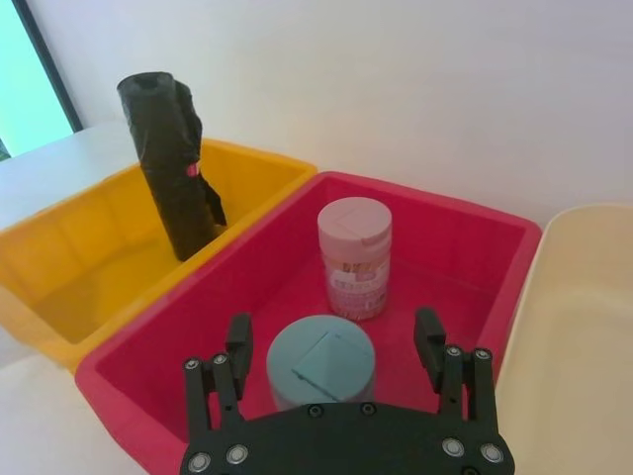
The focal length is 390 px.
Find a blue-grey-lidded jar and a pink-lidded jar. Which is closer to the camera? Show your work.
Blue-grey-lidded jar: pixel (318, 361), depth ≈ 17.3 cm
Pink-lidded jar: pixel (355, 252), depth ≈ 24.8 cm
Compare the depths: 17.3 < 24.8
Closer to the camera: blue-grey-lidded jar
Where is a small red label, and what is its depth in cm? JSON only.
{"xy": [191, 170], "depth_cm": 31.2}
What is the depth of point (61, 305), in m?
0.329
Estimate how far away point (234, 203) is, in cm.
42.3
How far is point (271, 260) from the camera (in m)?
0.300
